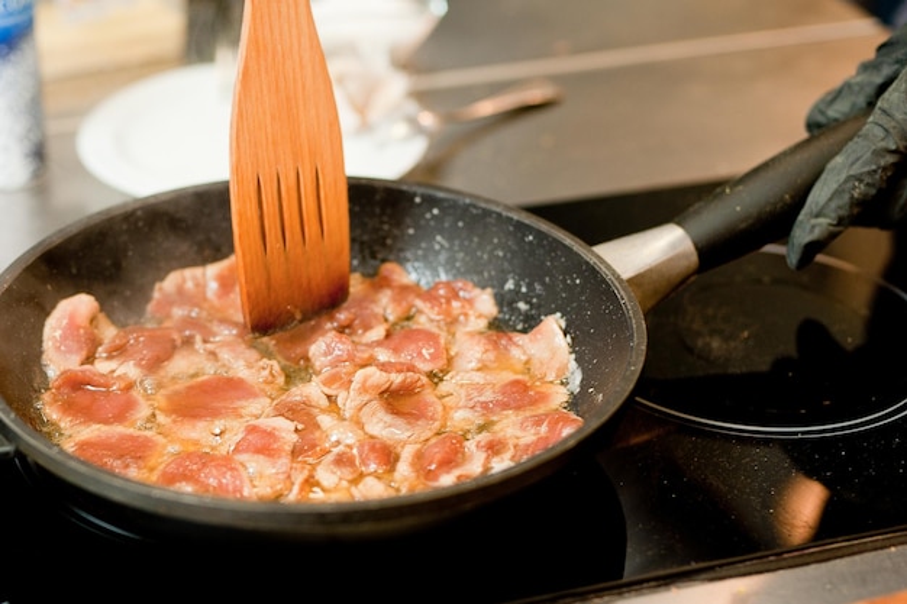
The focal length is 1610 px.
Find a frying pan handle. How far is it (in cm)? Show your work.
Pixel: (726, 219)
Edge pixels: (625, 280), (865, 120)
Apparent span = sqrt((865 - 625)^2 + (280 - 120)^2) = 288 px
Real span ≈ 13.7 cm
Depth = focal length * real span / apparent span = 1610 * 13.7 / 288 = 76.6 cm
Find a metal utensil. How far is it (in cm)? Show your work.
Pixel: (475, 109)
Edge pixels: (381, 133), (559, 87)
Apparent span = sqrt((559 - 381)^2 + (133 - 87)^2) = 184 px
Real span ≈ 11.8 cm
Depth = focal length * real span / apparent span = 1610 * 11.8 / 184 = 103.2 cm
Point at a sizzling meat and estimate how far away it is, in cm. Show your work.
Pixel: (304, 391)
Edge pixels: (48, 391), (565, 391)
Apparent span = 565 - 48 = 517 px
Real span ≈ 23.6 cm
Depth = focal length * real span / apparent span = 1610 * 23.6 / 517 = 73.5 cm
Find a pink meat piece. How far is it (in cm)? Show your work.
Pixel: (499, 394)
Edge pixels: (439, 393), (568, 397)
Apparent span = sqrt((568 - 439)^2 + (397 - 393)^2) = 129 px
Real span ≈ 5.9 cm
Depth = focal length * real span / apparent span = 1610 * 5.9 / 129 = 73.6 cm
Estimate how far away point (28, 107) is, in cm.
90.2
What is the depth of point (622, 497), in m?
0.707
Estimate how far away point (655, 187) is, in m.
0.961
